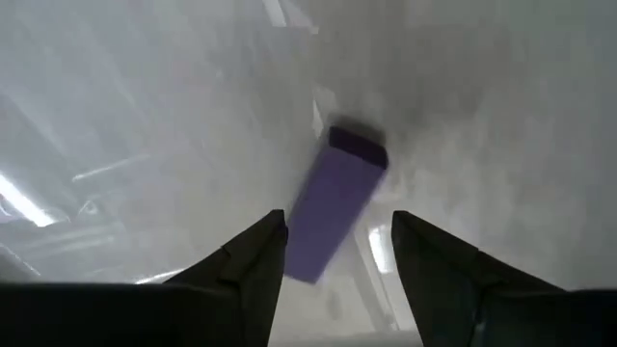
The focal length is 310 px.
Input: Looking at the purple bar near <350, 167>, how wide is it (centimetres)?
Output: 2.4 cm
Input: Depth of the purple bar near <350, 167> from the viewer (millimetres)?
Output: 114 mm
